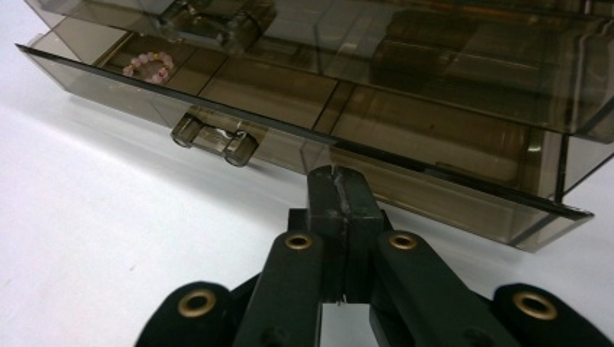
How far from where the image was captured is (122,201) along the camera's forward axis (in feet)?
0.445

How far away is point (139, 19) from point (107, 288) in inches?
4.09

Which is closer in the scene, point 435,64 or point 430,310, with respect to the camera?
point 430,310

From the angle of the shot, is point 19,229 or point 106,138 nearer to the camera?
point 19,229

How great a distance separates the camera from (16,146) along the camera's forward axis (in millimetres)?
162

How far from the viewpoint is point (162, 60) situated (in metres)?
0.174

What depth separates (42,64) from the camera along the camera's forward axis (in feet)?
0.464

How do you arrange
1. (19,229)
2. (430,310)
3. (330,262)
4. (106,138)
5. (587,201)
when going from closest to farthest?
(430,310) < (330,262) < (587,201) < (19,229) < (106,138)

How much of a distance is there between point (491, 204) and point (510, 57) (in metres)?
0.038

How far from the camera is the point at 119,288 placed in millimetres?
116

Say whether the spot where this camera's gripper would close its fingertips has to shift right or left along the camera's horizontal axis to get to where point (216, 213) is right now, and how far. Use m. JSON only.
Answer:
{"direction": "left", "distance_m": 0.045}

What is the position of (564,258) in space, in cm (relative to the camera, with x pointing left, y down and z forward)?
(-8.2, 2.7, 9.9)

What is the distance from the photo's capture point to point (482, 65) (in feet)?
0.247

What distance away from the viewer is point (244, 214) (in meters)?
0.124

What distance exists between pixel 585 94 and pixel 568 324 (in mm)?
51

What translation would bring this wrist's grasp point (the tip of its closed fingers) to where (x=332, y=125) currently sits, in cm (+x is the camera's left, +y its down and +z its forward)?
(-0.3, -3.0, 2.5)

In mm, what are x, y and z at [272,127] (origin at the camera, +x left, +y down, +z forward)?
(9, -13, 89)

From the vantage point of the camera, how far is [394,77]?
89mm

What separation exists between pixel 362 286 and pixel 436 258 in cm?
2.0

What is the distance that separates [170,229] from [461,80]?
0.114m

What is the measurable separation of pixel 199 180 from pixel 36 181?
3.28 inches

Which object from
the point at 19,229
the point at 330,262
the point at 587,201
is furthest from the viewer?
the point at 19,229

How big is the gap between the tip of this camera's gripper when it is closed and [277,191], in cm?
2.5

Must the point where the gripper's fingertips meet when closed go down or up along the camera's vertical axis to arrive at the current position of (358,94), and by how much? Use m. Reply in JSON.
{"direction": "up", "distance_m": 0.044}

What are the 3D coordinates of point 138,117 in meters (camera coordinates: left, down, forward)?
(0.085, -0.029, 0.159)

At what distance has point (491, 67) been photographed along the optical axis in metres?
0.074
